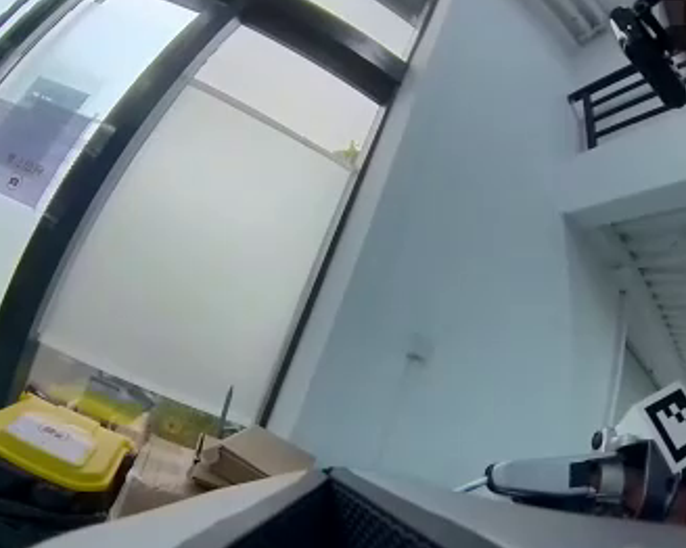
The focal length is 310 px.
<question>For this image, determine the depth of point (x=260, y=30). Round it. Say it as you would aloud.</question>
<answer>One hundred forty-seven centimetres</answer>
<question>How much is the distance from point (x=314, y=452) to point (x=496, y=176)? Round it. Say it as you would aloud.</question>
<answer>One hundred fifty-one centimetres</answer>
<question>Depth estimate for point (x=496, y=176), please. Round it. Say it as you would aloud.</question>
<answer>One hundred fifty-three centimetres</answer>
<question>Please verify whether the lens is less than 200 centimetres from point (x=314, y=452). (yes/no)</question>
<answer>Yes</answer>
